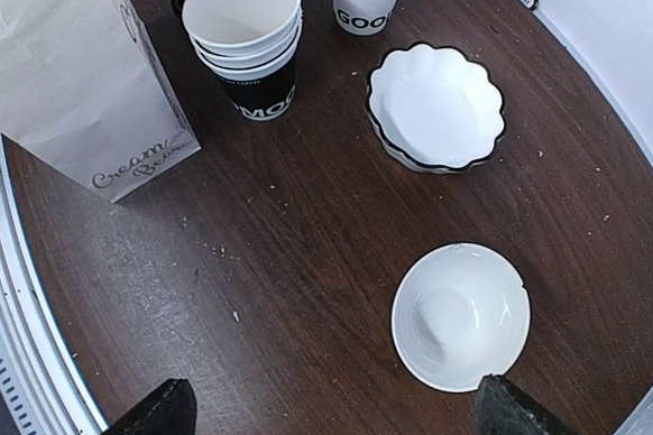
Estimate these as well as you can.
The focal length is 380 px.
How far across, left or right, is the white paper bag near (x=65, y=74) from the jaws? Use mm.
160 left

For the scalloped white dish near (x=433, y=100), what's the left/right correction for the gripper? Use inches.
4.2 right

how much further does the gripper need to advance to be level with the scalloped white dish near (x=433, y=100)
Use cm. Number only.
32.6

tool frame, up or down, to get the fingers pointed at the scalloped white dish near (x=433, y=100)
up

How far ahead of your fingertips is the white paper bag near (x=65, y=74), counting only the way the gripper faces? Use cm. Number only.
13.5

